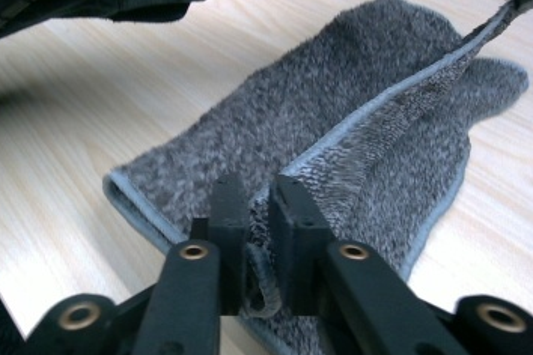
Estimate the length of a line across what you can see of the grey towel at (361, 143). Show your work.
Physical size ≈ 13.9 cm
Edges: (283, 58), (434, 222)
Apparent size = √((434 − 283)² + (222 − 58)²) = 223 px
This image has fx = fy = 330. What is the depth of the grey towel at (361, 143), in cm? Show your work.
Distance from the camera = focal length × physical size / apparent size = 330 × 13.9 / 223 = 20.6 cm
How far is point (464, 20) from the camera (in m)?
0.31
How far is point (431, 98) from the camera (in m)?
0.20
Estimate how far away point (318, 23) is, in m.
0.28
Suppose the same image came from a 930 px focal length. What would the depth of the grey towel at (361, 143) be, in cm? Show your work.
Distance from the camera = focal length × physical size / apparent size = 930 × 13.9 / 223 = 58.0 cm
